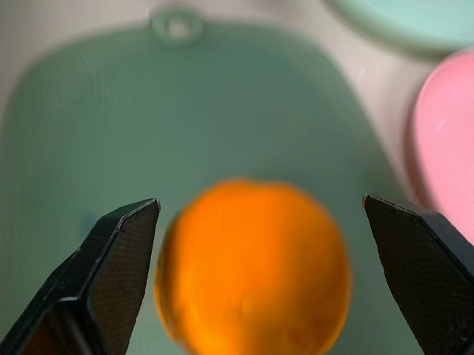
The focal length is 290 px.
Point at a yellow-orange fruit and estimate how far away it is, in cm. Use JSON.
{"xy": [252, 279], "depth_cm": 7.7}
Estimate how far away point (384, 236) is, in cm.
8.6
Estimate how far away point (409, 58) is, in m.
0.215
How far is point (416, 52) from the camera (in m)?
0.218
